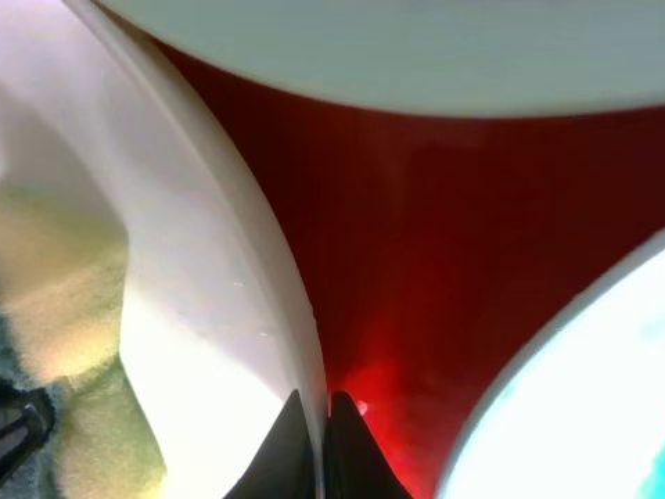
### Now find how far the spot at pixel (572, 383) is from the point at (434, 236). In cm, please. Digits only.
3.5

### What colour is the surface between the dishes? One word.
Red

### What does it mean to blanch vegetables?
Boil briefly, then chill in ice water

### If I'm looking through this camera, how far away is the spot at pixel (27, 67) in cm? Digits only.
9.9

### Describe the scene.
Pale, round-edged dishes sit around a shiny red surface, seen very close up and blurry. Dark gripper tips meet the rim of the dish on the left. Something fuzzy-looking in yellow, green and dark tones is at the lower left.

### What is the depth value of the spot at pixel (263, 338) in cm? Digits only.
9.9

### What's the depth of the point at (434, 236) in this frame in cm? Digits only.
8.3

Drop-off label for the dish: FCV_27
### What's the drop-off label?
The drop-off label is FCV_27.

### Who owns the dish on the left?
I can't tell who owns it from the photo.

